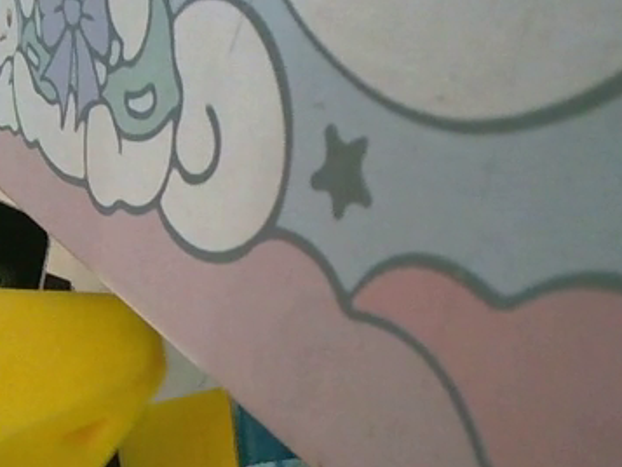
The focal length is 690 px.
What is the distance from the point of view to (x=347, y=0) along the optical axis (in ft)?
0.14

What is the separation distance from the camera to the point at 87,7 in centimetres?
7.3

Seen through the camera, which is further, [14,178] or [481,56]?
[14,178]

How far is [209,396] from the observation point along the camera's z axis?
5.46 inches

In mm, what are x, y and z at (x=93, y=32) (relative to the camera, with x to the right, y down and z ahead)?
(-23, -21, 73)

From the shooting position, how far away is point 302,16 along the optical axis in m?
0.05

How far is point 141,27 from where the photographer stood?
0.212ft

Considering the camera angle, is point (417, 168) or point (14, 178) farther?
point (14, 178)

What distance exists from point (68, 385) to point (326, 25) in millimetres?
62

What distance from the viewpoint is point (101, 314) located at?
0.10 meters

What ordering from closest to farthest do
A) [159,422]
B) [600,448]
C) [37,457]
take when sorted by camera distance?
[600,448] → [37,457] → [159,422]

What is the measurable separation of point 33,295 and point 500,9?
3.19 inches

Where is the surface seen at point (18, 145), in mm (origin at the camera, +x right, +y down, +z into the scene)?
(-40, -12, 92)

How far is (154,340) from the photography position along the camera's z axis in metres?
0.09

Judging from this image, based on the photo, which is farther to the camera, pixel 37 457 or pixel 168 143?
pixel 37 457

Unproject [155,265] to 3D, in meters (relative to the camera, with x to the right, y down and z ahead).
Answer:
(-0.015, 0.003, 0.065)

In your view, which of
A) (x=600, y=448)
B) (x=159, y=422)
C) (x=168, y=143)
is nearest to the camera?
(x=600, y=448)

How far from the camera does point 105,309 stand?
9.5cm

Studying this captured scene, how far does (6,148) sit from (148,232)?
0.04 metres

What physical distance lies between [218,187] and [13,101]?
51mm

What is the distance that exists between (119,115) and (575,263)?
0.05 meters

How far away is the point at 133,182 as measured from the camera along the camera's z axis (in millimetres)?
67

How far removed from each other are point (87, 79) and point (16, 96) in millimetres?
23
